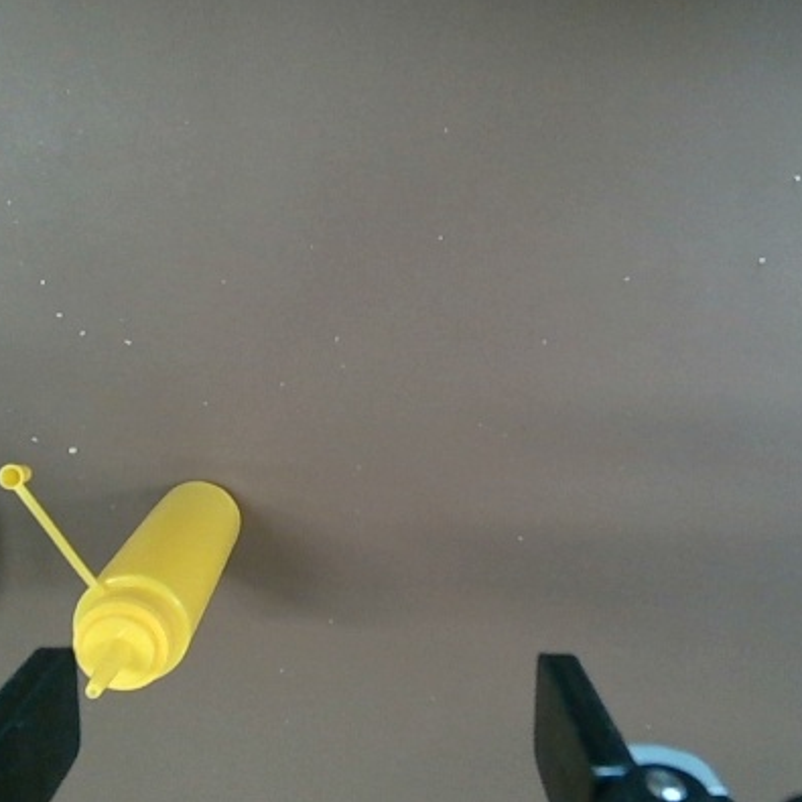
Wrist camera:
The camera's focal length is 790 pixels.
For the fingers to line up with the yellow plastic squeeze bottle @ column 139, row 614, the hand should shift 74 mm left.
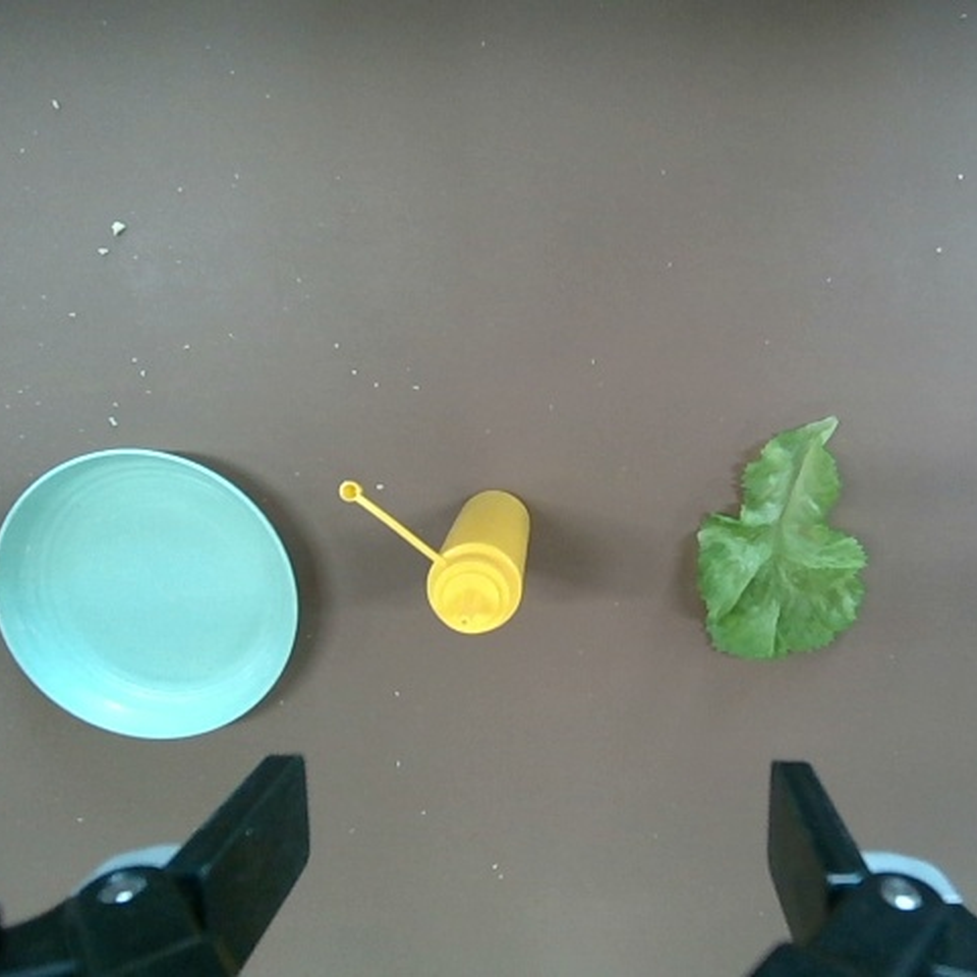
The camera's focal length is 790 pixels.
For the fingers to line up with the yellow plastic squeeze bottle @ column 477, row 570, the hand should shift 45 mm left.
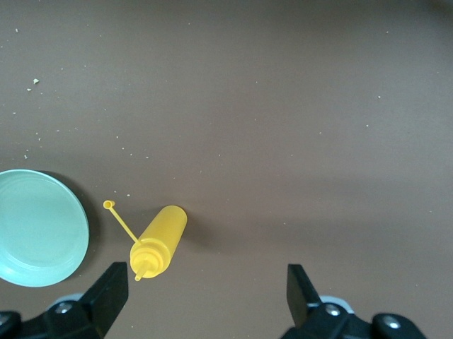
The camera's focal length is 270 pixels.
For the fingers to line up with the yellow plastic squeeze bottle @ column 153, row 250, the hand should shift 70 mm left.
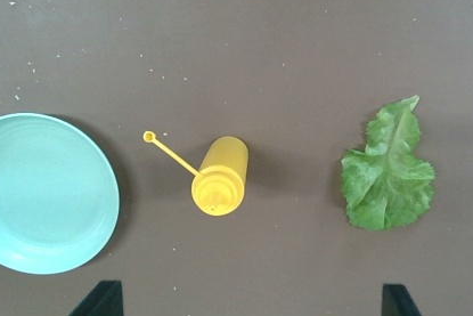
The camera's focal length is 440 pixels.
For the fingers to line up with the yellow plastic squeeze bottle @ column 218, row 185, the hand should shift 45 mm left.
